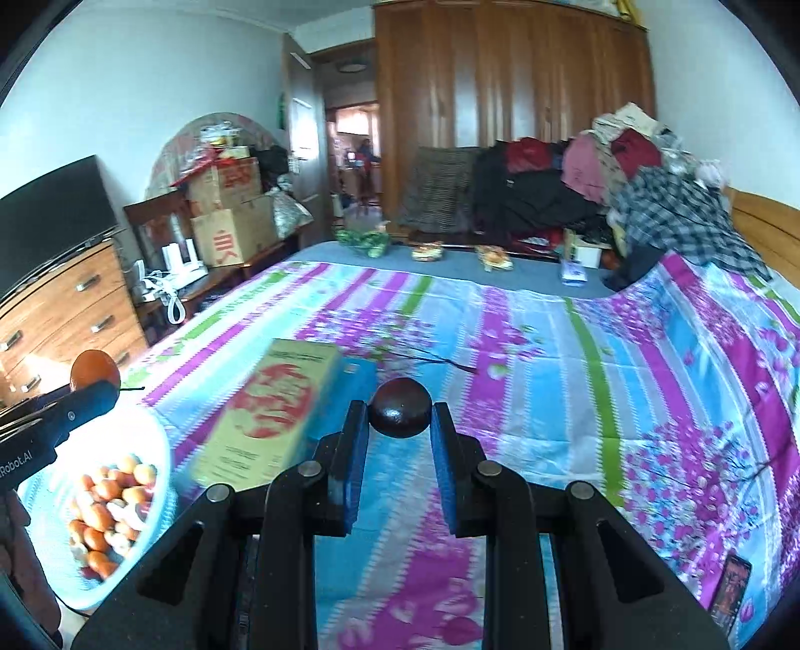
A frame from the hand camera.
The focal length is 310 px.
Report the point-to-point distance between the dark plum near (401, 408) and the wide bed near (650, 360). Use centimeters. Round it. 75 centimetres
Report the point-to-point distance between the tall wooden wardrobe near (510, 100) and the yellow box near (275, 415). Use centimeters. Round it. 208 centimetres
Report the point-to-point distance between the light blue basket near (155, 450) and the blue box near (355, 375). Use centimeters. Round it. 31 centimetres
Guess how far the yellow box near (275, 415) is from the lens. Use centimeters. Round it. 33 centimetres
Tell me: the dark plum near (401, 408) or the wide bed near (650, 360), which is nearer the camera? the dark plum
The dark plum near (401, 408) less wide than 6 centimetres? yes
